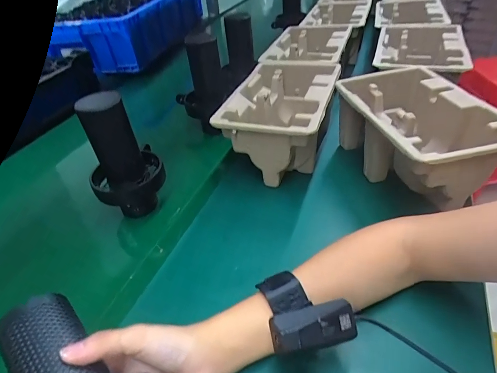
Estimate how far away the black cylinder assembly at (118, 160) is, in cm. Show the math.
Edge pixels: (79, 99), (150, 212)
True size ≈ 18.5 cm
Size in the image = √((150 - 79)² + (212 - 99)²) = 133 px
Focal length ≈ 330 px
Distance = focal length × true size / size in the image = 330 × 18.5 / 133 = 45.9 cm
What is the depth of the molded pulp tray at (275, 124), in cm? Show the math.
Edge pixels: (209, 122), (328, 122)
True size ≈ 19.2 cm
Size in the image = 328 - 209 = 119 px
Distance = focal length × true size / size in the image = 330 × 19.2 / 119 = 53.2 cm
